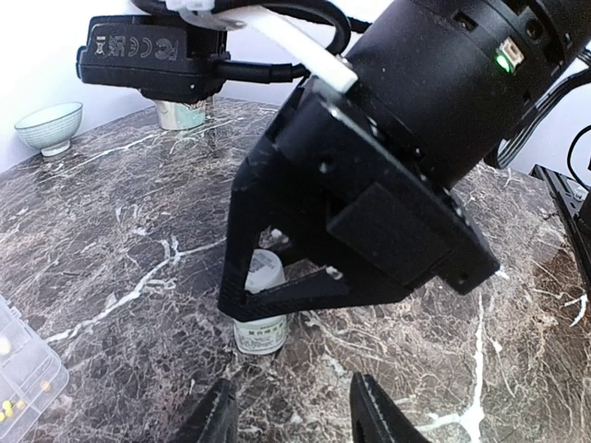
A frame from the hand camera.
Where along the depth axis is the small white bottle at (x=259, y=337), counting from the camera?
151 millimeters
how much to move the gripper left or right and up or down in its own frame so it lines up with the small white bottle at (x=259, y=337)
left 17 millimeters, down 26 millimeters
